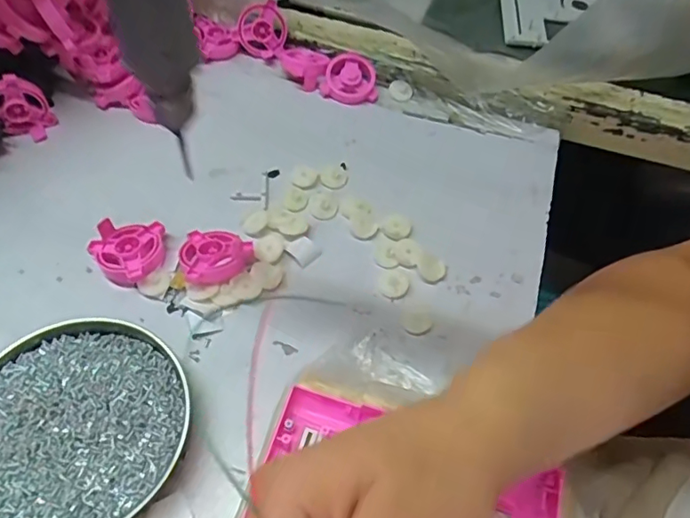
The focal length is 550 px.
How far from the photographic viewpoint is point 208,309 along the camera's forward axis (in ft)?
1.318

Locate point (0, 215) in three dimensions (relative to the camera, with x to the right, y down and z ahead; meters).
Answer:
(-0.274, -0.034, 0.440)

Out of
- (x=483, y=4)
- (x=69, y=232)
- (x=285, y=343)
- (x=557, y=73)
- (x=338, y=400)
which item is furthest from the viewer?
(x=483, y=4)

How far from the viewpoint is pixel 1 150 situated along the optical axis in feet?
1.562

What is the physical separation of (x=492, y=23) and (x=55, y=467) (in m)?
0.612

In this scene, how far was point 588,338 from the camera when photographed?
9.80 inches

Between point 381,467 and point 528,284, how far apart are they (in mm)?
303

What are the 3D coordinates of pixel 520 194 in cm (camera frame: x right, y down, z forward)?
(16.0, -5.9, 50.4)

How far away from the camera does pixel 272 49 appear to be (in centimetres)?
56.7

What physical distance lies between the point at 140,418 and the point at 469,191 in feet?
1.076

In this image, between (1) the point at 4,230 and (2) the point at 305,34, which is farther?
(2) the point at 305,34

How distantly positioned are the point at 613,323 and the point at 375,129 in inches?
12.18

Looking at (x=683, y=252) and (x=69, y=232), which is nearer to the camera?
(x=683, y=252)

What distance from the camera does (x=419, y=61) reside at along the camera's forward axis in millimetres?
556

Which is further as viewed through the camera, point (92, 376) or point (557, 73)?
point (557, 73)

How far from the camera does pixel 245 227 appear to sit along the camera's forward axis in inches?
17.77

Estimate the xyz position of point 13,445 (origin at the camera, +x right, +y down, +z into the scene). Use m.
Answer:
(-0.195, 0.110, 0.326)

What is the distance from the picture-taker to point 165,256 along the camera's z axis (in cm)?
43.0

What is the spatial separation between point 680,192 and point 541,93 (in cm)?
50.8

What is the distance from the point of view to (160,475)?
325 millimetres

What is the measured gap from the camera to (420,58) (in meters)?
0.554

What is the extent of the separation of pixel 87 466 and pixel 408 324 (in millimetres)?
228

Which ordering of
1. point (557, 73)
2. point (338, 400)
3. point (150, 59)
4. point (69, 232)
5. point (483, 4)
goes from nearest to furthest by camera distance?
point (150, 59) → point (338, 400) → point (69, 232) → point (557, 73) → point (483, 4)
